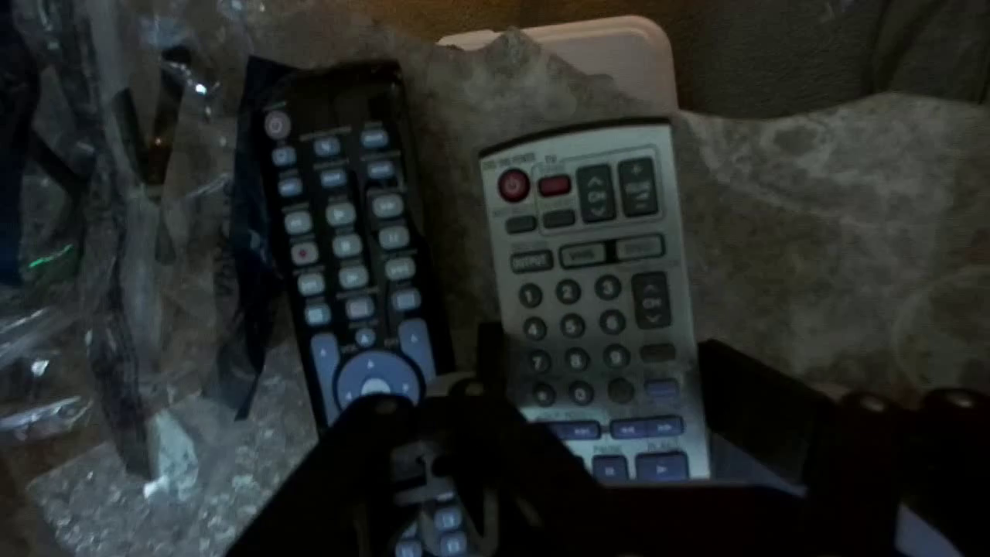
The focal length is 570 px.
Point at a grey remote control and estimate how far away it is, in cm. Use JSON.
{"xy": [582, 206], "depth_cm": 14.7}
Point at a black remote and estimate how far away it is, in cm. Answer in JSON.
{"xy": [331, 134], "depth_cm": 16.6}
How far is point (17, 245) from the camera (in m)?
0.176
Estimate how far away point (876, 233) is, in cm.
17.7
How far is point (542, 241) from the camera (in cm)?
15.1
